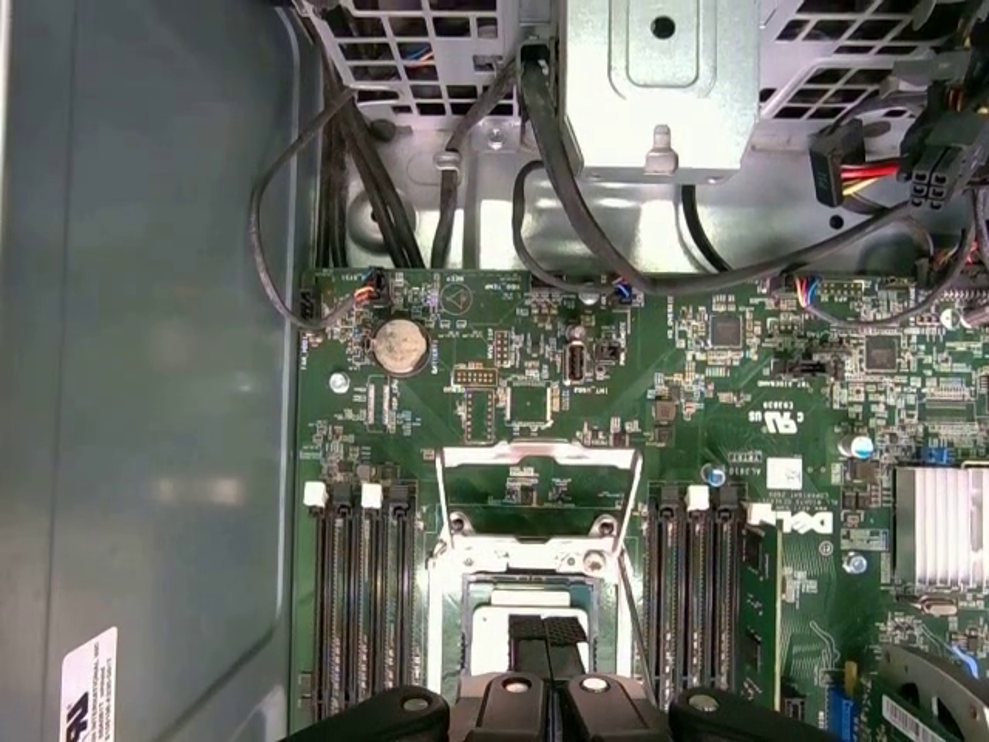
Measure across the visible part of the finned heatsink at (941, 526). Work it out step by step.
True span ≈ 4.2 cm
Edges: (941, 467), (941, 588)
Span in the image = 588 − 467 = 121 px
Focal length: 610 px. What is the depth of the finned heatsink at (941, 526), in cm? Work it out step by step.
Depth = focal length × true span ÷ span in the image = 610 × 4.2 ÷ 121 = 21.2 cm
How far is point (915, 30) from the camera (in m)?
0.18
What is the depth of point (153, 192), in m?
0.14
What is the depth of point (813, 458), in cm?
22.8
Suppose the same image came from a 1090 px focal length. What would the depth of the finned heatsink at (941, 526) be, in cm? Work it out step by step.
Depth = focal length × true span ÷ span in the image = 1090 × 4.2 ÷ 121 = 37.8 cm
